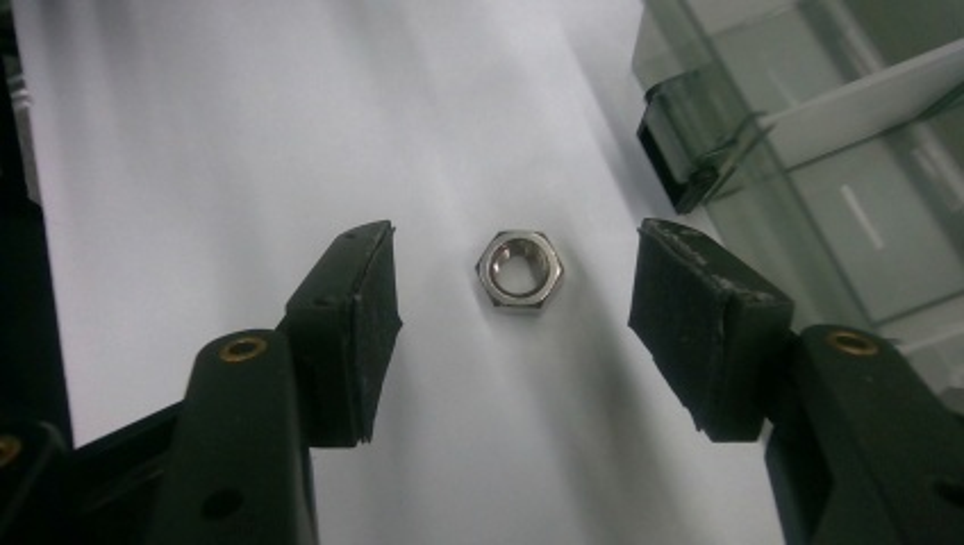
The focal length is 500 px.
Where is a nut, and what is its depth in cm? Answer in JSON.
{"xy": [519, 289], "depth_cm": 13.5}
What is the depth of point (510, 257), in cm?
13.6
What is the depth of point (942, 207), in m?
0.129
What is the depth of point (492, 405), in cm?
13.1
